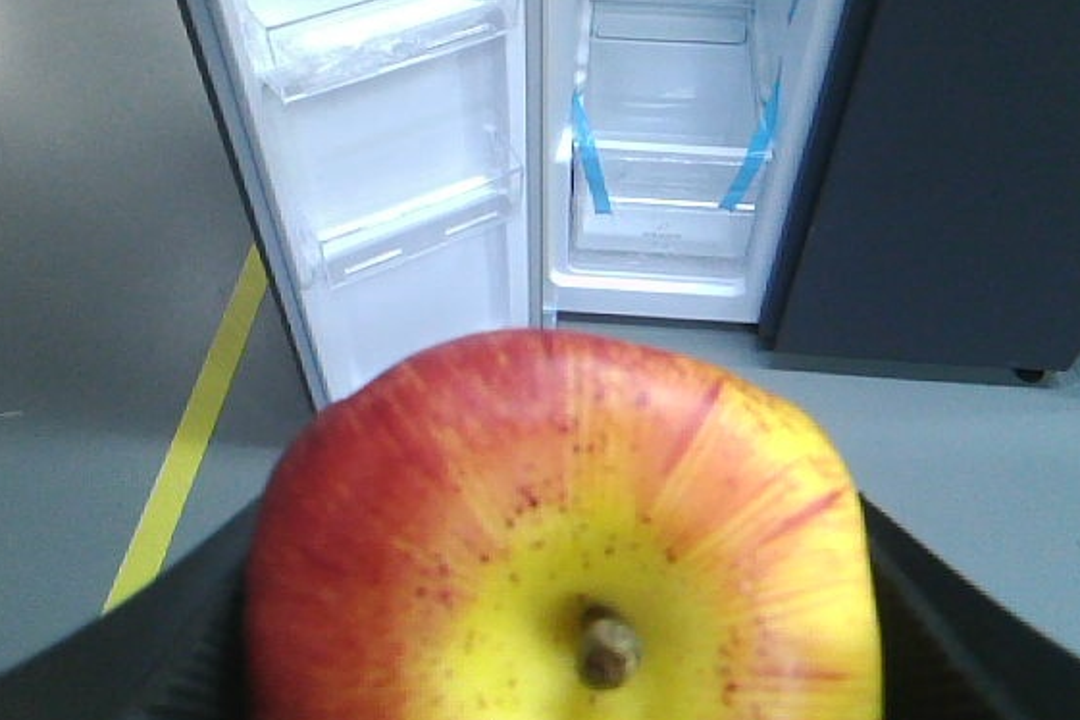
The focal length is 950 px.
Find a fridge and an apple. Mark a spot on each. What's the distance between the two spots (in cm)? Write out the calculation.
Fridge: at (667, 79), depth ≈ 160.1 cm
Apple: at (565, 580), depth ≈ 9.0 cm
Gap across the image ≈ 45.5 cm
Depth gap = 160.1 - 9.0 = 151.1 cm
Distance = sqrt(gap across the image^2 + depth gap^2) = sqrt(45.5^2 + 151.1^2) = 157.8 cm
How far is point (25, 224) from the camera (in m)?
1.76
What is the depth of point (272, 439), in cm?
145.6
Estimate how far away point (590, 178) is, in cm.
141.4
